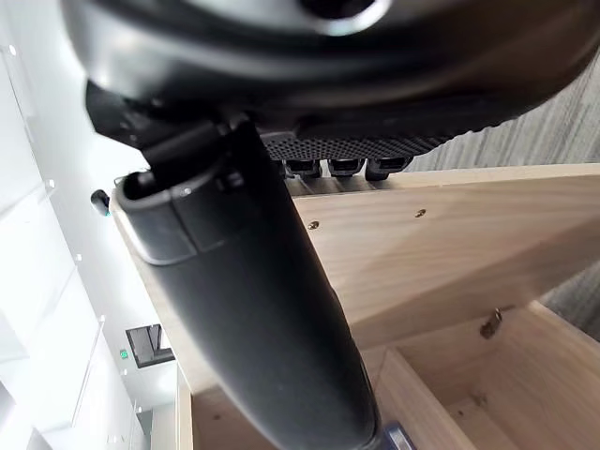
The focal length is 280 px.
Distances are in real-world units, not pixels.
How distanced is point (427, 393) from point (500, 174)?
34.3cm

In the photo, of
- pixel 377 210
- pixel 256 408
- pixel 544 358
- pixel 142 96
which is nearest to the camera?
pixel 142 96

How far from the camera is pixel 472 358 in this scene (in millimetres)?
561

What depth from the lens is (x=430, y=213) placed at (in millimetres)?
220

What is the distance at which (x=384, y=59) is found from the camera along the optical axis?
43 millimetres

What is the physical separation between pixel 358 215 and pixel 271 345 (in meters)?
0.134

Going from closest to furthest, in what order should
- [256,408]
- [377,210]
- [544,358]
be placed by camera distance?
1. [256,408]
2. [377,210]
3. [544,358]

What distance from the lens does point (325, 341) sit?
68 mm

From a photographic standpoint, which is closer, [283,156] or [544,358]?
[283,156]

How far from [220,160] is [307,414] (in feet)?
0.216

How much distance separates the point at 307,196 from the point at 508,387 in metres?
0.702

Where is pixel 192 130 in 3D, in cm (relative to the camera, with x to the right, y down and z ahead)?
(-2.0, -1.7, 5.1)

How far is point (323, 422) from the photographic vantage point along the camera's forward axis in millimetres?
75

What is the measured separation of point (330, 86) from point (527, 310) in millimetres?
697

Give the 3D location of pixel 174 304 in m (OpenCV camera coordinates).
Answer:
(-0.027, 0.016, 0.058)

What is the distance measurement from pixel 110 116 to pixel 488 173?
0.842 feet

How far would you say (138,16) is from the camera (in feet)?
0.123

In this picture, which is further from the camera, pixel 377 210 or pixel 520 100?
pixel 377 210

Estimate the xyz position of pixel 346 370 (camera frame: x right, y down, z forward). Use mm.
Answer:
(11, 38, 75)

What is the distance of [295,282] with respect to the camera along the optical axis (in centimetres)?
6.1

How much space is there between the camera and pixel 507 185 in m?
0.232

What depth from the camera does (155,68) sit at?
4.4cm

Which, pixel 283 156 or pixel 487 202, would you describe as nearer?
pixel 283 156
